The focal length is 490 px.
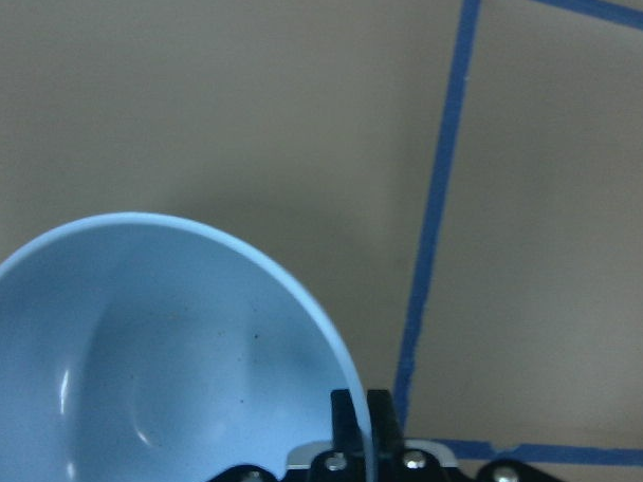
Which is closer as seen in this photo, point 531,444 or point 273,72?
point 273,72

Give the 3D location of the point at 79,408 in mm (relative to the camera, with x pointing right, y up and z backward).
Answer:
(-83, -58, -168)

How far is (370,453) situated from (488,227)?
157 mm

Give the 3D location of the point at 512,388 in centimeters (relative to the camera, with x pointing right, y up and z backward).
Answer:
(10.0, -7.8, -25.7)

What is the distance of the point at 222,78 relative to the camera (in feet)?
0.75

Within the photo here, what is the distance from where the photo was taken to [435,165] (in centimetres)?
24.8

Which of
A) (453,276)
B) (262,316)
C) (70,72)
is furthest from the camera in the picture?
(453,276)

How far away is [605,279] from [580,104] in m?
0.10

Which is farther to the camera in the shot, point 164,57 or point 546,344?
point 546,344

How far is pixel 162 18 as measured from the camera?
223 mm

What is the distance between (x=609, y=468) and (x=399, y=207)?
18.8cm

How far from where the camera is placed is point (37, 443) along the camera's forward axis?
158mm

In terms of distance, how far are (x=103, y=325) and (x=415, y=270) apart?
14.6 centimetres

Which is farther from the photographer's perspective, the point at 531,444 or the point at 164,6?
the point at 531,444

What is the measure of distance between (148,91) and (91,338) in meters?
0.12

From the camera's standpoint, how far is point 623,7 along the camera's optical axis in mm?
266

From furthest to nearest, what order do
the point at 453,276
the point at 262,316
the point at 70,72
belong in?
the point at 453,276
the point at 70,72
the point at 262,316

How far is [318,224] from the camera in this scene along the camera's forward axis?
237mm

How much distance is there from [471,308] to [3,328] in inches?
7.97

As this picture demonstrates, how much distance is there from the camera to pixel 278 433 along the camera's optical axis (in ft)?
0.56

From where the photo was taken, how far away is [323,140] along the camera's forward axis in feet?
0.78

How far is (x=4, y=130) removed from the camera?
21.2 cm

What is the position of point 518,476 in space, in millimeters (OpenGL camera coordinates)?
(42, -50, -103)
